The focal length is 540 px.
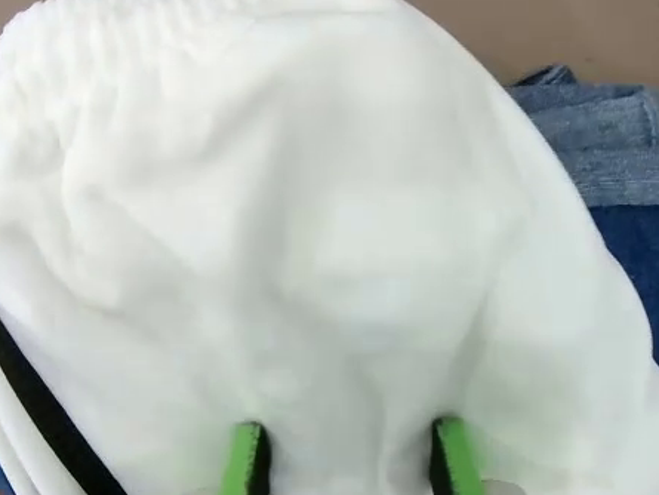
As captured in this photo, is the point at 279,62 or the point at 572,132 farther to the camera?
the point at 572,132

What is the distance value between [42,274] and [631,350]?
14.5 cm

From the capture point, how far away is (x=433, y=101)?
11.3 centimetres

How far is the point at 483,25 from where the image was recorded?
0.17 meters

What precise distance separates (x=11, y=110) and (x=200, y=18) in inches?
2.04

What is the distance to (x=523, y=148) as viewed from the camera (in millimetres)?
117

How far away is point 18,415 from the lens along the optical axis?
10.9 cm

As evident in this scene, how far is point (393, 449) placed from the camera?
0.410ft

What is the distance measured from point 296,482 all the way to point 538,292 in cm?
7.4

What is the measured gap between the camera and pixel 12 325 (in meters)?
0.11

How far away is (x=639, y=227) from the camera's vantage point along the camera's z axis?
0.14m

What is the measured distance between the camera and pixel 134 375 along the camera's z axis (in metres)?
0.12

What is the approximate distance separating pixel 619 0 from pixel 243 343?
0.17 metres

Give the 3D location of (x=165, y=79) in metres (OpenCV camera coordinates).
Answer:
(-0.037, -0.039, 0.114)

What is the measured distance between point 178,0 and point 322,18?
3.8 cm

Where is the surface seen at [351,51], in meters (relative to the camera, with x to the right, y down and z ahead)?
(0.005, -0.043, 0.111)

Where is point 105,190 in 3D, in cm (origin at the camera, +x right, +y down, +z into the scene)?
(-5.0, -1.3, 11.3)

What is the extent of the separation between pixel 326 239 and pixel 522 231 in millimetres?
45

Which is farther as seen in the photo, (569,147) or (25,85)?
(569,147)

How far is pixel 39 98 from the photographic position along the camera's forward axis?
0.11m
